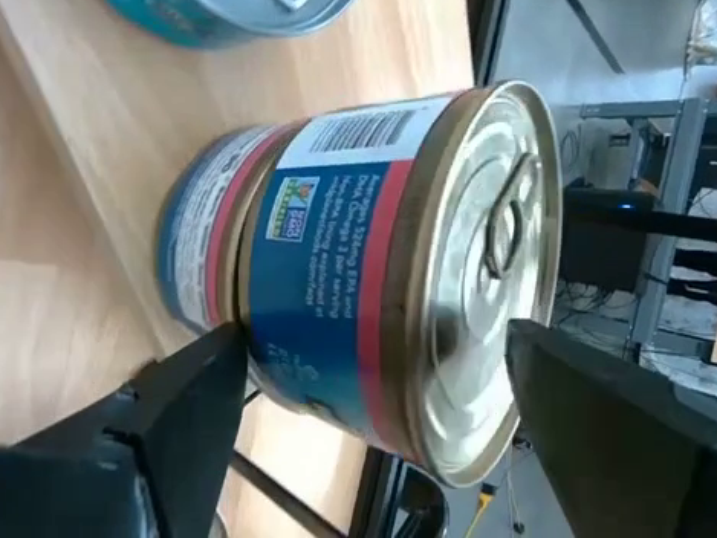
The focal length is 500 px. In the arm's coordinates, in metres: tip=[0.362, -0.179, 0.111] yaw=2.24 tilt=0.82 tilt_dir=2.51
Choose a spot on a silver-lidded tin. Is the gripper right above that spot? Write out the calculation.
Silver-lidded tin: at (401, 254)
Where the gripper would land: (367, 347)
Gap right in the image ~ -0.011 m (as if seen from straight overhead; perspective puts the point's pixel right of the landing spot)
Gap up in the image ~ 0.024 m
Image right, in the arm's axes = (cos(yaw), sin(yaw)) = (cos(2.24), sin(2.24)) = (-0.620, 0.784)
Image up, in the arm's axes = (-sin(yaw), cos(yaw)) = (-0.784, -0.620)
Move = gap right * image right + gap up * image up = -0.011 * (-0.620, 0.784) + 0.024 * (-0.784, -0.620) = (-0.012, -0.024) m
Target = tip + move = (0.362, -0.179) + (-0.012, -0.024) = (0.350, -0.203) m
Distance to move = sqrt((-0.012)**2 + (-0.024)**2) = 0.027 m
Lined up (within 0.02 m)? 0.027 >= 0.02, so no
